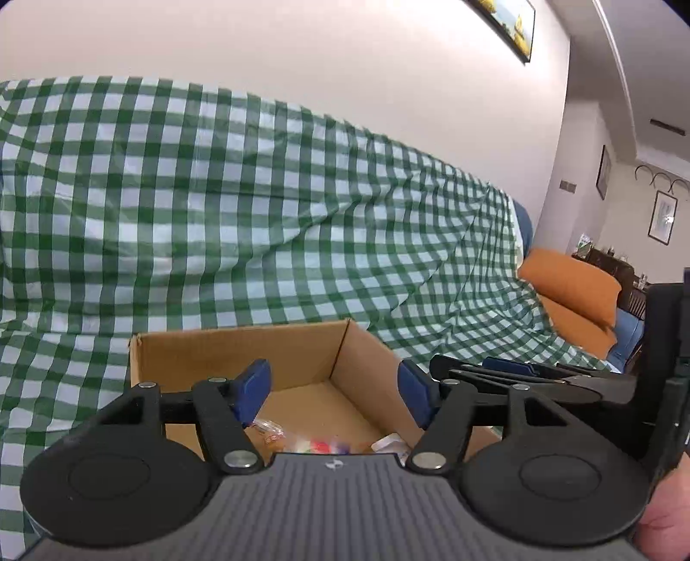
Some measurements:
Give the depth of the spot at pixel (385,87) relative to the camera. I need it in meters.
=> Depth: 0.77 m.
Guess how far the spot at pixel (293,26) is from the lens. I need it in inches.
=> Estimated at 22 in.
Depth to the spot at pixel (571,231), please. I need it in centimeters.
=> 237 cm, roughly.
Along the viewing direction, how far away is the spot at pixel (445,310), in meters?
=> About 0.86 m from the camera.
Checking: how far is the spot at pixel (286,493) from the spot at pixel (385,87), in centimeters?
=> Looks like 95 cm.
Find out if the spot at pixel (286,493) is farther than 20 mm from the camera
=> Yes.
